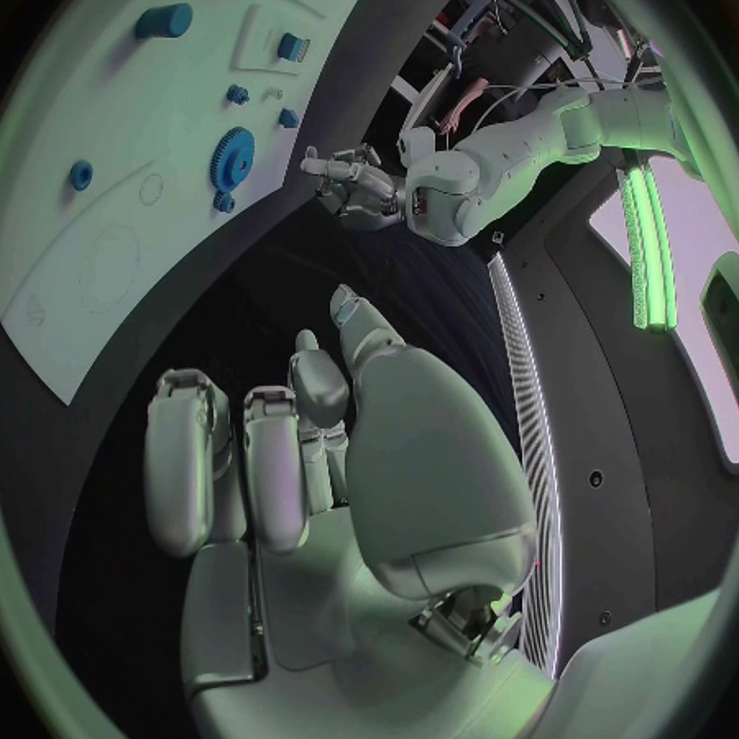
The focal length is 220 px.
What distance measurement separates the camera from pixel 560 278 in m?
1.56

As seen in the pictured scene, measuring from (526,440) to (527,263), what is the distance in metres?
1.75

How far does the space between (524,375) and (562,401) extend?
38.2 cm

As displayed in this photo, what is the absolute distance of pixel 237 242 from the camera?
12.11 inches

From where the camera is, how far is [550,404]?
1.26 m

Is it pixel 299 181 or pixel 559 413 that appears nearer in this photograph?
pixel 299 181

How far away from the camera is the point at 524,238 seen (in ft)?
7.37

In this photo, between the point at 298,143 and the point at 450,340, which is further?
the point at 450,340

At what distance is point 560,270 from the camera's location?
158.4 centimetres

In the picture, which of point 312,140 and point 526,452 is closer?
point 312,140

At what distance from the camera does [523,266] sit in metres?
2.11

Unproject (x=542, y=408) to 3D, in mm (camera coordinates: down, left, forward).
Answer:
(216, -1247, 1297)

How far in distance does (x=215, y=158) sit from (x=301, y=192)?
32.9 centimetres

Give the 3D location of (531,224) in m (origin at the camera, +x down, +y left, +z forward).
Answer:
(-1.537, -2.112, 2.212)

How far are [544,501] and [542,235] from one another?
2.37 meters

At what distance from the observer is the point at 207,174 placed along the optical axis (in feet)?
0.52

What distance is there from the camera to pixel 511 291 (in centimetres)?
213.5

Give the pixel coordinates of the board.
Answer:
(97,261)
